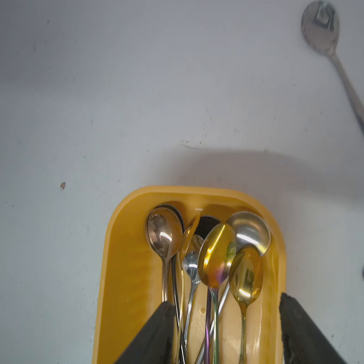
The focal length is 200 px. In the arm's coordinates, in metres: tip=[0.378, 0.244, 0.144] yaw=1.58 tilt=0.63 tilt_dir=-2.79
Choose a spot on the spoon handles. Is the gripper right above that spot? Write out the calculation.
Spoon handles: at (214, 315)
Where the gripper would land: (241, 260)
Error right in the image: about -0.031 m
Error up in the image: about -0.059 m
Image right, in the arm's axes = (cos(yaw), sin(yaw)) = (cos(1.58), sin(1.58)) = (-0.009, 1.000)
Image up, in the arm's axes = (-sin(yaw), cos(yaw)) = (-1.000, -0.009)
Move = error right * image right + error up * image up = -0.031 * (-0.009, 1.000) + (-0.059) * (-1.000, -0.009) = (0.059, -0.030) m
New position = tip + move = (0.378, 0.244) + (0.059, -0.030) = (0.437, 0.214) m
Distance to move = sqrt(0.059^2 + (-0.030)^2) = 0.066 m
Lined up (within 0.02 m)? 0.066 >= 0.02, so no
